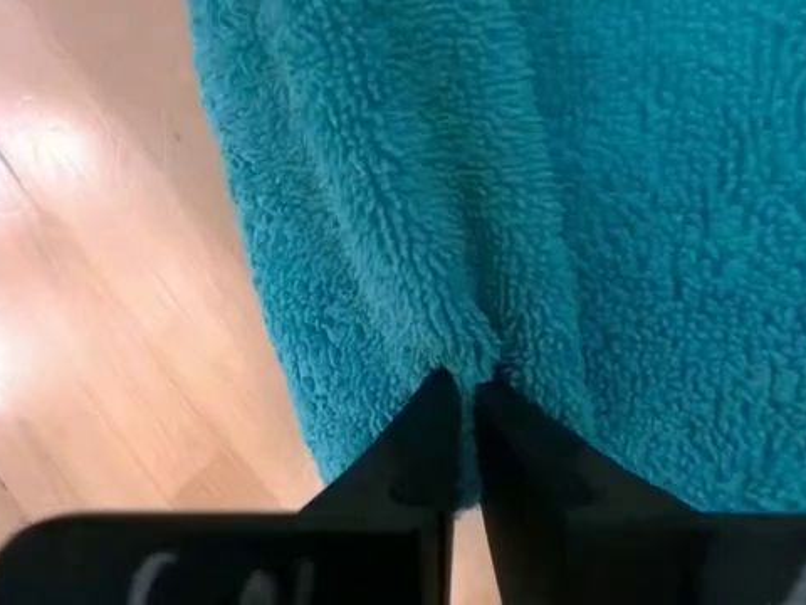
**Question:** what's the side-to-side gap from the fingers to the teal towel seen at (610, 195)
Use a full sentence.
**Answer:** The lateral move that lines the hand up with the teal towel seen at (610, 195) is 2.3 cm right.

